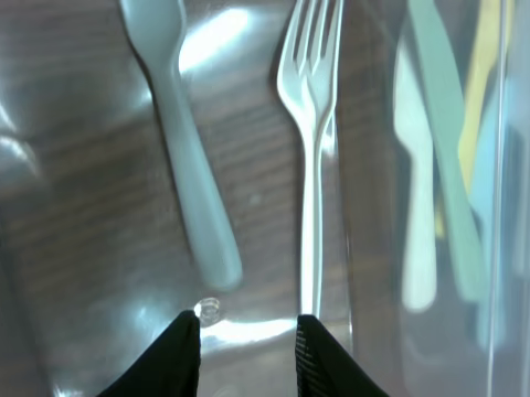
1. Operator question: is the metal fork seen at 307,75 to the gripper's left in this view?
No.
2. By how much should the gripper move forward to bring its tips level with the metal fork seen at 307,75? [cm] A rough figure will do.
Around 11 cm.
